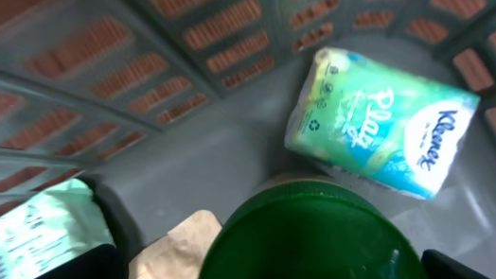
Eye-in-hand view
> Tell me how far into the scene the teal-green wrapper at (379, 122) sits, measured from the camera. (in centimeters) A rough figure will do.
14
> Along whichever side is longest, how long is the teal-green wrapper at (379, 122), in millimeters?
74
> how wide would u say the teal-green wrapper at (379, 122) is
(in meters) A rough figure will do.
0.05
